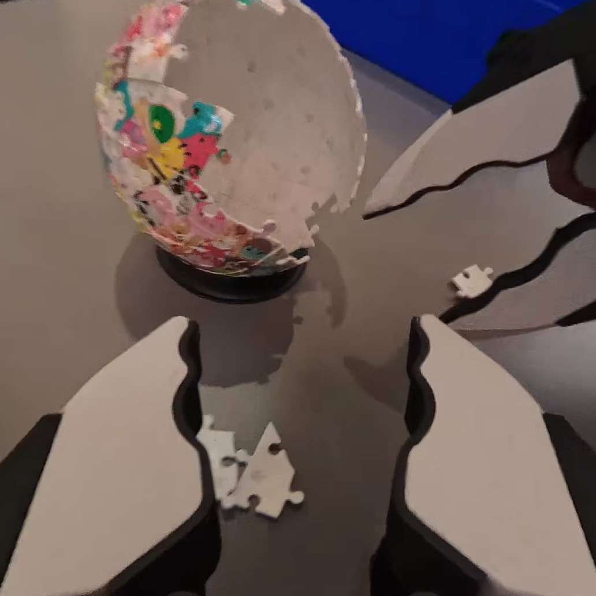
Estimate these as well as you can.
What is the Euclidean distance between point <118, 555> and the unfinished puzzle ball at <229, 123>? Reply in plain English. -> Estimated: 15.8cm.
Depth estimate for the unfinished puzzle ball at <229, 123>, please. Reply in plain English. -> It's about 18.5cm away.
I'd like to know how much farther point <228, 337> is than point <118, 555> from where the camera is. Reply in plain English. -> 18.9cm, approximately.
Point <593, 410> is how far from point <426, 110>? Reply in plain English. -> 31.5cm
